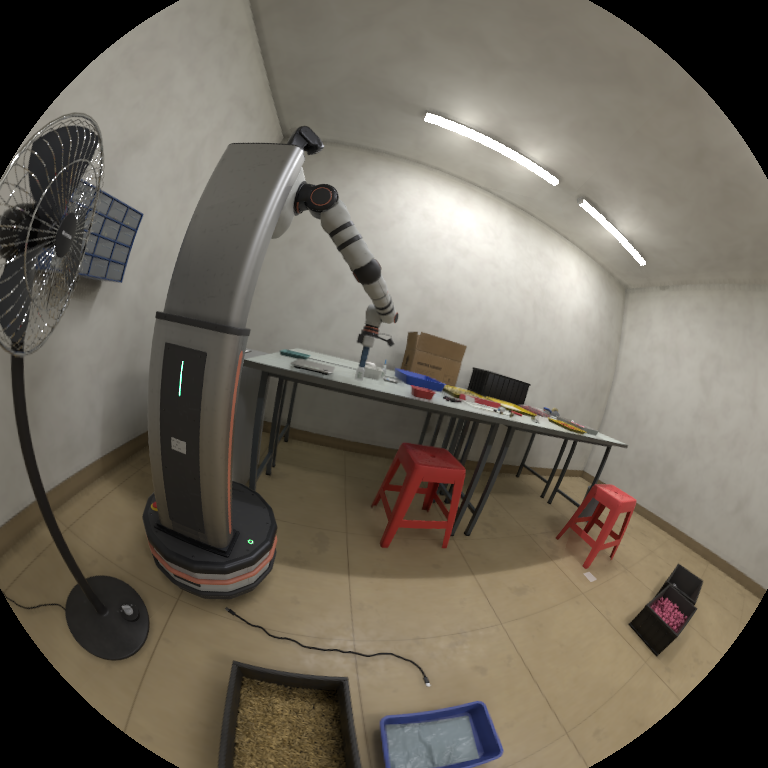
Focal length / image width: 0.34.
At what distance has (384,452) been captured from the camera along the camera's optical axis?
220.2cm

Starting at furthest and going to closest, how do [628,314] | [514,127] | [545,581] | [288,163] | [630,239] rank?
[628,314], [630,239], [514,127], [545,581], [288,163]

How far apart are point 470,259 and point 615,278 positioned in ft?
7.658

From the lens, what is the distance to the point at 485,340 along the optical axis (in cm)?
217.3

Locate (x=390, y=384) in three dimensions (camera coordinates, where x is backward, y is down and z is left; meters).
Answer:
(-1.209, 0.002, -0.030)

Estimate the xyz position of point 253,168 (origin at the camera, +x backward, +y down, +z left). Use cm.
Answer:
(-41.4, -50.6, 30.7)

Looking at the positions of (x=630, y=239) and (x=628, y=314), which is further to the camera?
(x=628, y=314)

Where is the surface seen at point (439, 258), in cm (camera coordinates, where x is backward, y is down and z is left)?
(-199.4, -105.2, -46.5)

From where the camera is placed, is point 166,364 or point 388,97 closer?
point 166,364

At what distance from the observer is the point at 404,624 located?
0.663m

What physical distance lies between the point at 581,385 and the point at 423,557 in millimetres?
2644

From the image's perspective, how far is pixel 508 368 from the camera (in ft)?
7.393

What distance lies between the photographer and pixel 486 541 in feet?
4.154

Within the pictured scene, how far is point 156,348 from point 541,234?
10.144 feet

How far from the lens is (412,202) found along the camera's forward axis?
1874 millimetres

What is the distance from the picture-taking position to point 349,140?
160.9cm

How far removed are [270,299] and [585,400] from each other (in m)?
3.481

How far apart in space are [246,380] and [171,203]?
1108mm

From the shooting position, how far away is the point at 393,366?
6.874 ft

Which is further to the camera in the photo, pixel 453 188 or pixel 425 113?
pixel 453 188

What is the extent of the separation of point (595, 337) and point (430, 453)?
2.696m

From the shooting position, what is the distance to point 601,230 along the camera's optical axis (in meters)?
1.651

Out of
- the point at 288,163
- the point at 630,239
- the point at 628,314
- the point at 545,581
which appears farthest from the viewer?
the point at 628,314
